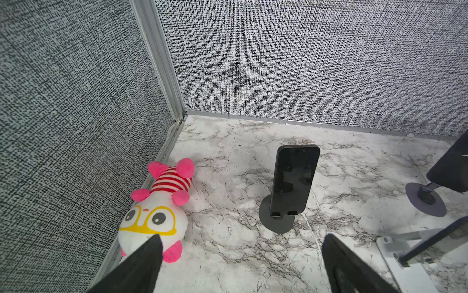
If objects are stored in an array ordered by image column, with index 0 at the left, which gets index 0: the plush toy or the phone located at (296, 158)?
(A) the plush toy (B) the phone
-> (A) the plush toy
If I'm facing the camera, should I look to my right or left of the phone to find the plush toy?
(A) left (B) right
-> (B) right
